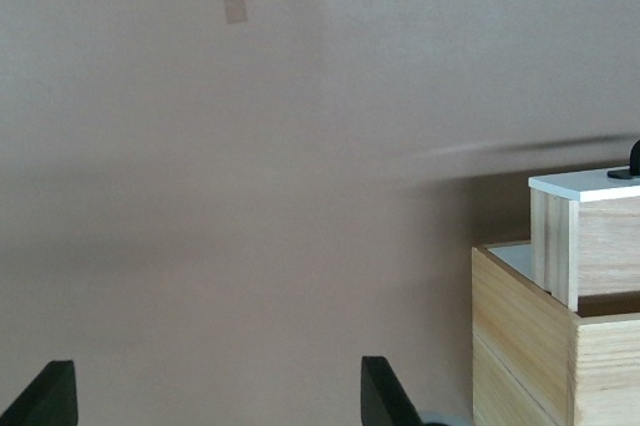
Please say distance from gripper finger tip until the drawer at (598, 242). (Unit: centimetres) Number only.
44.4
